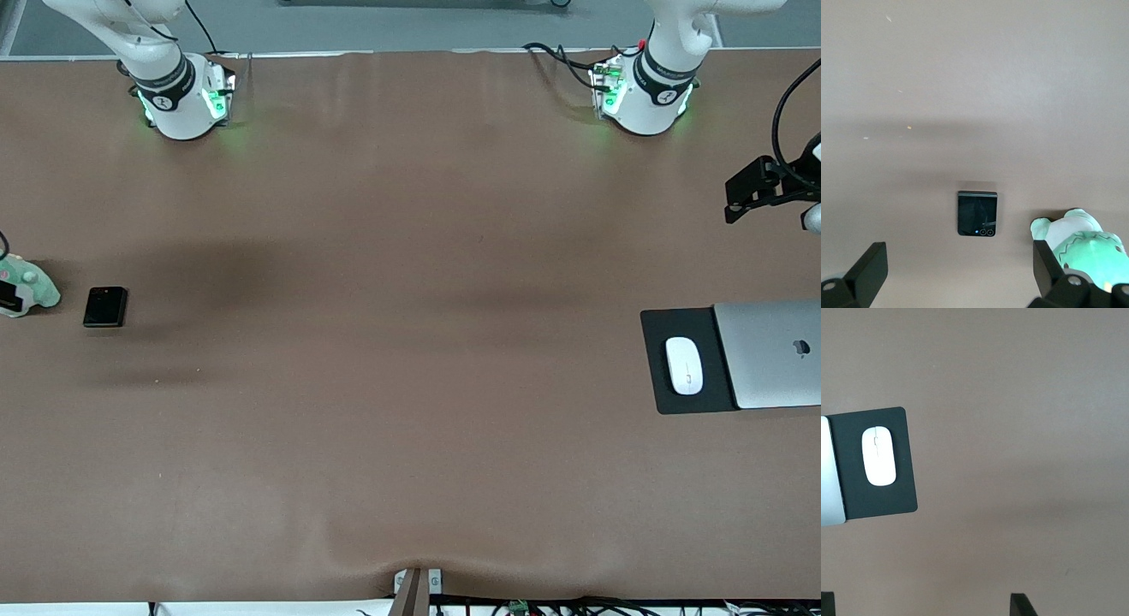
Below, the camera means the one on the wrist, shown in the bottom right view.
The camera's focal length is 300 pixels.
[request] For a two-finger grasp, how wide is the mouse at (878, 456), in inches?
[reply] 2.3 inches
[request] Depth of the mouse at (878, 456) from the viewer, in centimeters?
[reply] 58.2 centimeters
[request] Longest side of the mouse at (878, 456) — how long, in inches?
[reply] 4.5 inches
